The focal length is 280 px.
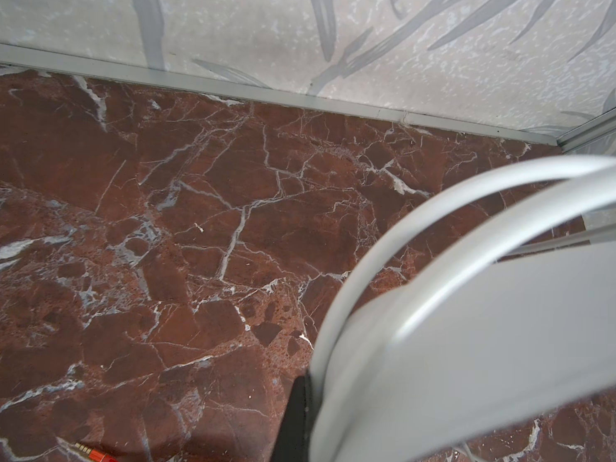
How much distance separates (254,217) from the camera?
0.327 meters

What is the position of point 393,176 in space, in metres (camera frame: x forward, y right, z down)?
(0.410, 0.126, -0.074)

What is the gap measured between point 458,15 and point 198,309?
430 mm

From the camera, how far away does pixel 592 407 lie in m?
0.430

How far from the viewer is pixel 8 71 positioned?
0.283m

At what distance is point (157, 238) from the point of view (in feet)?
0.947

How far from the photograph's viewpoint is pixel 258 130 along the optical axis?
356mm

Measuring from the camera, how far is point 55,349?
24.2cm

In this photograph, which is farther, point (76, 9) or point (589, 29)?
point (589, 29)

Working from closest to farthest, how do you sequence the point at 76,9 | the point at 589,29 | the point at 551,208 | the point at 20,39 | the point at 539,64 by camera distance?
the point at 551,208, the point at 76,9, the point at 20,39, the point at 589,29, the point at 539,64

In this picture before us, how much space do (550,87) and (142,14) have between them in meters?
0.607

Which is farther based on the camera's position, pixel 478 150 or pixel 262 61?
pixel 478 150

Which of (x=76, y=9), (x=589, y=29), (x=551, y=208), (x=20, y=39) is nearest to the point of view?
(x=551, y=208)

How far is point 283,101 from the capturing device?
395mm

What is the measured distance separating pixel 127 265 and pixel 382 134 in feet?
1.197

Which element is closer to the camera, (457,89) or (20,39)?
(20,39)

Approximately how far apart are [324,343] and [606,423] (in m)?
0.640

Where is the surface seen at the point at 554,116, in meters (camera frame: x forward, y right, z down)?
(0.543, 0.488, -0.212)

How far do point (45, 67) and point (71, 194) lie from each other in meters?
0.134

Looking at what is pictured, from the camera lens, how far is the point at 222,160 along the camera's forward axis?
0.332 meters

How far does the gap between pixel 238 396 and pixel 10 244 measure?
241mm

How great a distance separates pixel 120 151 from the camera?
29.8 centimetres

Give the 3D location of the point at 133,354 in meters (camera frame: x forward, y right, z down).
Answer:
(0.259, -0.160, 0.106)
